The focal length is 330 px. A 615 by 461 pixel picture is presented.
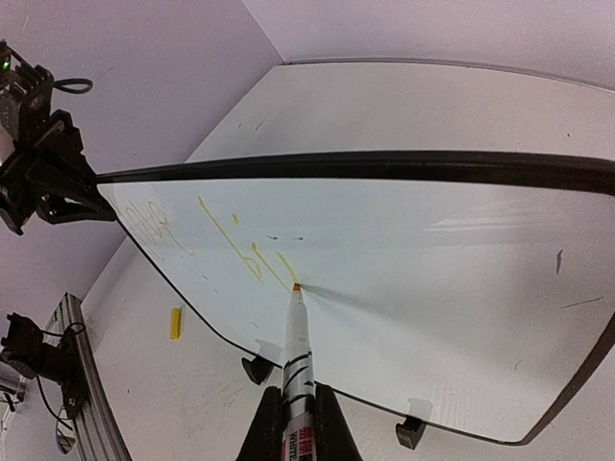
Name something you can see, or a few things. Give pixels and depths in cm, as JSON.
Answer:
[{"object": "white marker", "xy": [301, 346], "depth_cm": 10.6}]

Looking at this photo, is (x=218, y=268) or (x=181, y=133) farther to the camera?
(x=181, y=133)

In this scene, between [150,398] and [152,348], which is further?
[152,348]

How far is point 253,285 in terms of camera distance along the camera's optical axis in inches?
6.75

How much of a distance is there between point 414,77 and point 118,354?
0.626 metres

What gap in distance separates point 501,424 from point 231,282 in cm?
18.3

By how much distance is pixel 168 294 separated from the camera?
1.492ft

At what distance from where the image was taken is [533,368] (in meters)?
0.094

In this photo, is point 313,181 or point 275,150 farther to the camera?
point 275,150

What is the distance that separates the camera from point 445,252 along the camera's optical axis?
81 mm

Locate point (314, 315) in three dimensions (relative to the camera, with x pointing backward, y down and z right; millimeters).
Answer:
(-157, 41, 7)

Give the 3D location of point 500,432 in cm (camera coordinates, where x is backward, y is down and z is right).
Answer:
(-15.4, 12.5, 12.4)

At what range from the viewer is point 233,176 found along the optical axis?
10.8 centimetres

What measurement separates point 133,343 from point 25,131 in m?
0.365

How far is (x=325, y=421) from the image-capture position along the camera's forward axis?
0.071m

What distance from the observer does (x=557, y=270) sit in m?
0.064

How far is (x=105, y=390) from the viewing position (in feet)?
1.364

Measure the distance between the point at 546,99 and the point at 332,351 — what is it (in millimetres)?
381
